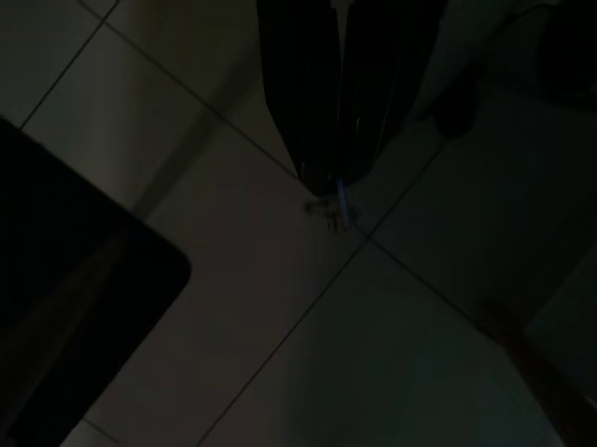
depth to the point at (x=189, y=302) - 65.6 centimeters.
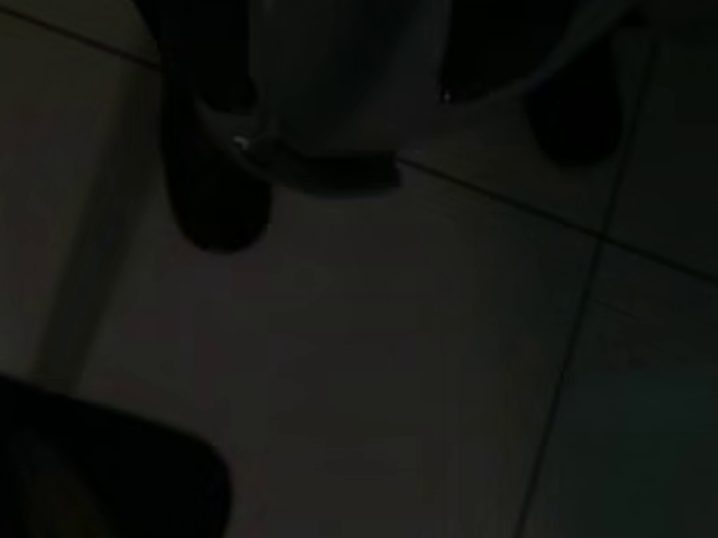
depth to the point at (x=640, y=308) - 64.1 centimeters.
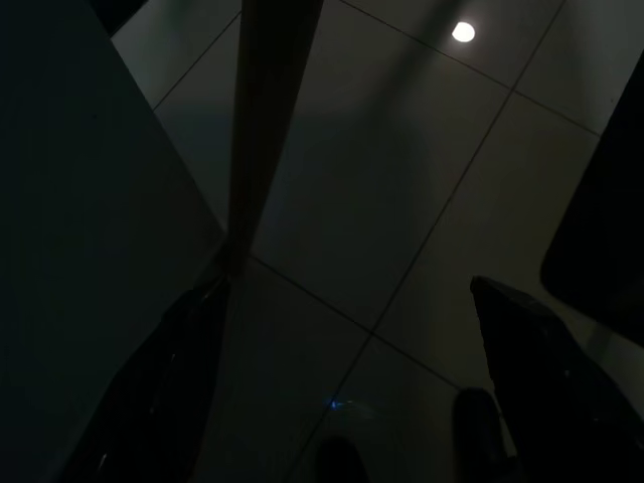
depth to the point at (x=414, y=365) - 68.5 centimeters.
